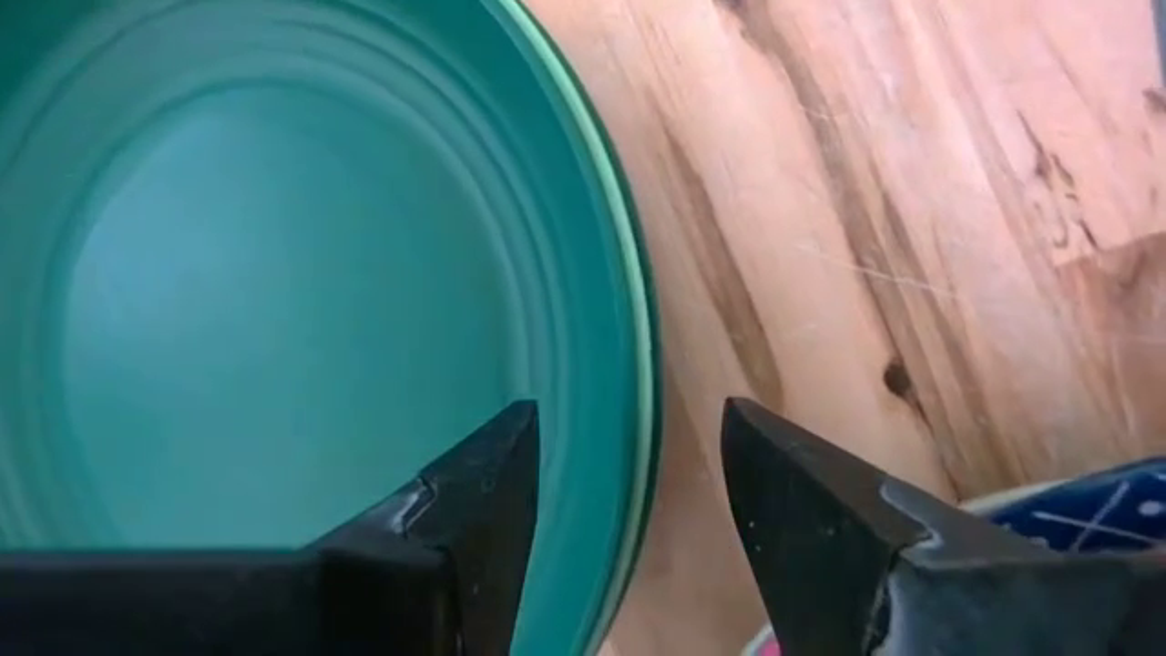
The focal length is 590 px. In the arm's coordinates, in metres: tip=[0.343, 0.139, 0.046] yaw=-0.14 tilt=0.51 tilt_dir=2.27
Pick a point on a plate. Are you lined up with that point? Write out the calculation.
Plate: at (321, 256)
Spot straight below the gripper: (694, 394)
Offset right in the picture ≈ -0.108 m
Offset up in the picture ≈ 0.037 m
Picture right, in the arm's axes = (cos(yaw), sin(yaw)) = (cos(-0.14), sin(-0.14)) = (0.990, -0.140)
Picture up, in the arm's axes = (-sin(yaw), cos(yaw)) = (0.140, 0.990)
Move = offset right × picture right + offset up × picture up = -0.108 × (0.990, -0.140) + 0.037 × (0.140, 0.990) = (-0.102, 0.052) m
Target = tip + move = (0.343, 0.139) + (-0.102, 0.052) = (0.241, 0.191) m
Length of the move = √((-0.102)² + 0.052²) = 0.114 m
Lined up (within 0.02 m)? 0.114 ≥ 0.02, so no
